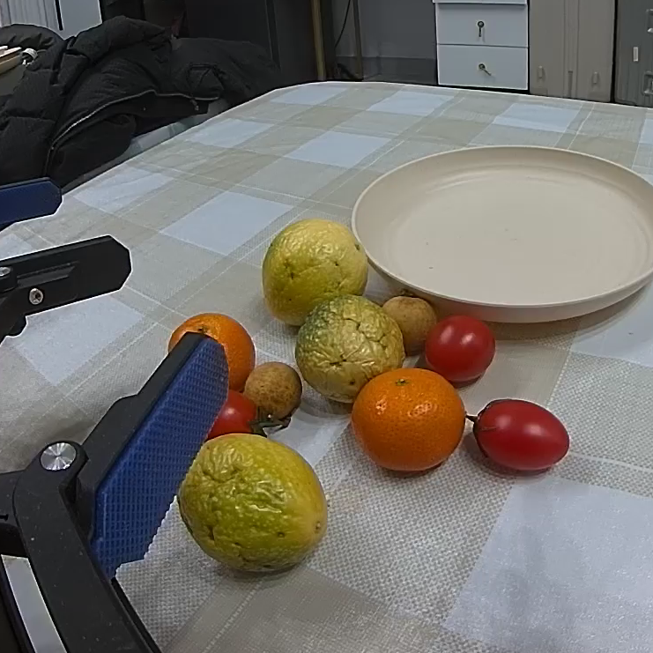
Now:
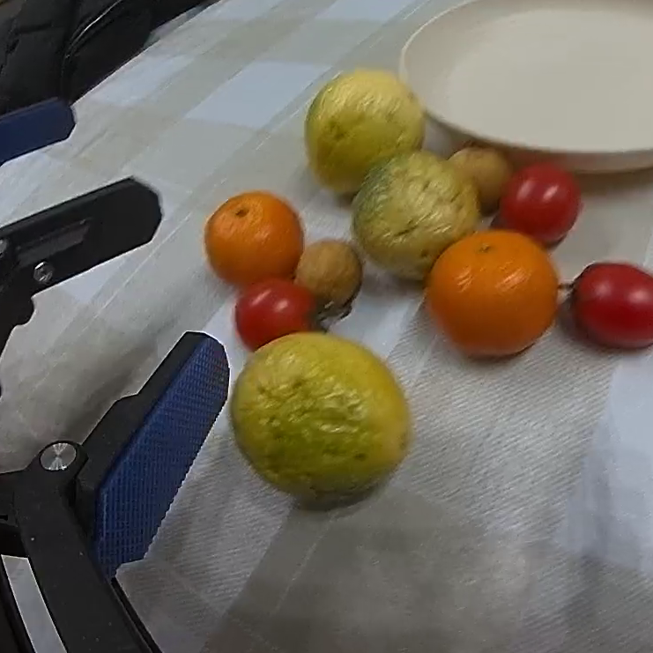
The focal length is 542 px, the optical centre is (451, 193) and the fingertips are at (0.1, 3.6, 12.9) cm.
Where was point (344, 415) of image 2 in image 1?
[270, 498]
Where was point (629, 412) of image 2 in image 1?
[520, 525]
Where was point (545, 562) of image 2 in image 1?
[435, 641]
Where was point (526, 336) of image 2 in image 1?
[433, 456]
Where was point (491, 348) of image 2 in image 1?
[402, 464]
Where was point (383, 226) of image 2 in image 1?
[320, 355]
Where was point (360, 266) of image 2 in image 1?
[300, 388]
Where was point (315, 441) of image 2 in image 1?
[245, 516]
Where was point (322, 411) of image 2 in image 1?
[253, 493]
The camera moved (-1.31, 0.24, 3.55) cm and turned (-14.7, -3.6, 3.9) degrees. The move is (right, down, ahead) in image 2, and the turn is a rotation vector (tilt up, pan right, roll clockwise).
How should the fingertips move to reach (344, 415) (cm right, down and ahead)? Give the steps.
Match in image 1: (270, 498)
Lens distortion: too large to triangulate
Depth by eye ≈ 12.1 cm
Right of the camera ≈ -2.6 cm
Down from the camera ≈ 5.4 cm
From the fingertips = (right, down, depth) - fingertips = (-2.6, 5.4, 12.1) - (0.1, 3.6, 12.9) = (-2.7, 1.8, -0.8) cm
Would the fingertips close on that exact spot? maybe
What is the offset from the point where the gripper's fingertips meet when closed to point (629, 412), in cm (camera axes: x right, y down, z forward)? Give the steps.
Match in image 1: (520, 525)
Lens distortion: significant, but it mostly cancels in the depth
With the camera's turn undone = (520, 525) rotated by (14.7, 3.6, -3.9) degrees = (561, 353)
Disparity in x = 561 - 629 = -68 px
Pixels from centre = 561 - 451 = 110 px
Depth = (focal length * move right - pixels from centre * move ahead) / disparity = (542 * (-1.31) - 110 * 3.55) / (-68) = (-710.02 - 390.5) / (-68) = -1100.52 / (-68) = 16.2 cm
Right of the camera ≈ 5.9 cm
Down from the camera ≈ 7.3 cm
From the fingertips = (right, down, depth) - fingertips = (5.9, 7.3, 16.2) - (0.1, 3.6, 12.9) = (5.8, 3.7, 3.3) cm
Would the fingertips close on that exact spot? no
